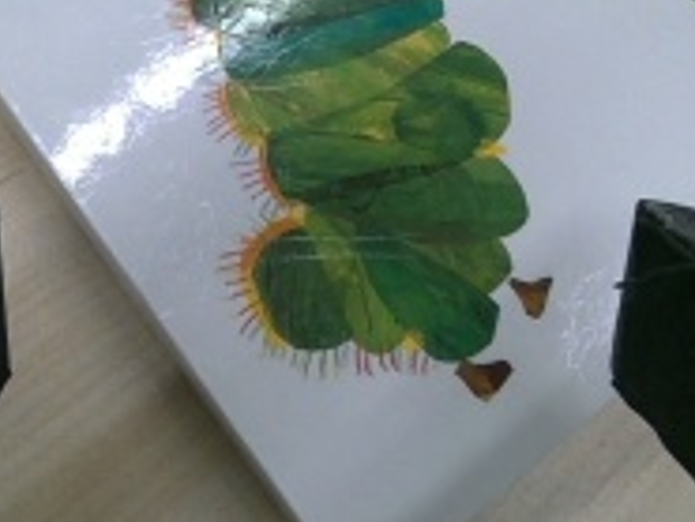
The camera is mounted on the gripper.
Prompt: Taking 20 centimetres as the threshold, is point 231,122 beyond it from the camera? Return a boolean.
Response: false

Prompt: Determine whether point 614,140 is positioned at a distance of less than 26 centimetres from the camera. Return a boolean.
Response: true

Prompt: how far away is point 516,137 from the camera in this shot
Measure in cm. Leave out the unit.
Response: 12.7

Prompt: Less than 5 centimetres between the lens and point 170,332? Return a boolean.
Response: false

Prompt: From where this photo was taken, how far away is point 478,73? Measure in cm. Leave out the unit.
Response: 12.9

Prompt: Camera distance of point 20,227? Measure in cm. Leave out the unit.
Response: 13.1

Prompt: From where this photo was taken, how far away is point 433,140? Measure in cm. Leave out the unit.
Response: 12.2

